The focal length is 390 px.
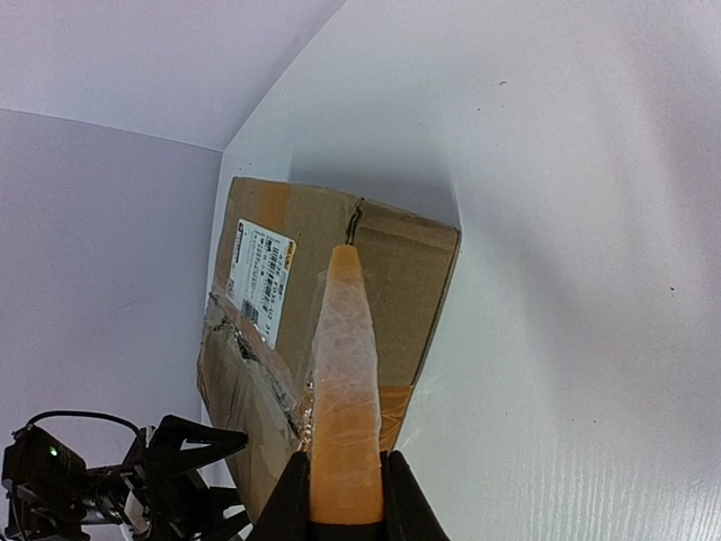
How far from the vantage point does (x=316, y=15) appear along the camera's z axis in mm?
452

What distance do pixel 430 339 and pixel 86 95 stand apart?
2.407 ft

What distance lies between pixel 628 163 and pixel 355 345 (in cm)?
14.5

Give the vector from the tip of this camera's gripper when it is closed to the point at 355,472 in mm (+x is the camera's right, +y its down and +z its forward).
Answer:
(1, -10, -20)

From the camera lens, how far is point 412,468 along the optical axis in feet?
0.741

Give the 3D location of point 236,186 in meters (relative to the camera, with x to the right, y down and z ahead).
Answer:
(-0.114, -0.083, 0.364)

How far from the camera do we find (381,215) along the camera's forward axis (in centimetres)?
18.9

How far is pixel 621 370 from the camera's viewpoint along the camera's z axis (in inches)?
5.26

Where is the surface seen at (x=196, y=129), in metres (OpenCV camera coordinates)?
(-0.322, -0.294, 0.721)

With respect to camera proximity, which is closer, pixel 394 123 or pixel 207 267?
pixel 394 123

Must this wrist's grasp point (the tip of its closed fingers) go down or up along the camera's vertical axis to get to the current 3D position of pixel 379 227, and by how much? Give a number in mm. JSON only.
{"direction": "up", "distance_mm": 74}

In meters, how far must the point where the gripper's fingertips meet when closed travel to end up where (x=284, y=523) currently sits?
0.034

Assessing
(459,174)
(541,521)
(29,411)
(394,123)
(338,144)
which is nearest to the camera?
(541,521)

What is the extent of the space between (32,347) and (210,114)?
0.557 m

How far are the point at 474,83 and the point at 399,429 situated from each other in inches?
9.12

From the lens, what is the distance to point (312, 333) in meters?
0.202

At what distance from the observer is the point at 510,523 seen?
0.160m

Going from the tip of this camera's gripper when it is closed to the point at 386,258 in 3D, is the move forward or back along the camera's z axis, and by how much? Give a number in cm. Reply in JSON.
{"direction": "forward", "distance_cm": 10.4}

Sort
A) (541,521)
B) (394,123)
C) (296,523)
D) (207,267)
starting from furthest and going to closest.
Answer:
(207,267), (394,123), (541,521), (296,523)

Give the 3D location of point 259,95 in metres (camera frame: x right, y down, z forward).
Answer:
(-0.165, -0.313, 0.628)

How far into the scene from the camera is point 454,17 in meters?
0.242

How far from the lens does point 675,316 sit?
0.117 meters

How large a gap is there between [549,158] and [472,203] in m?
0.055

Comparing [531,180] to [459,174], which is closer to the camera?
[531,180]

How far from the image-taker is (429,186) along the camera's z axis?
24.8cm

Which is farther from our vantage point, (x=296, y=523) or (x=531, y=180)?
(x=531, y=180)

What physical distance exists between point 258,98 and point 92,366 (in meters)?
0.580
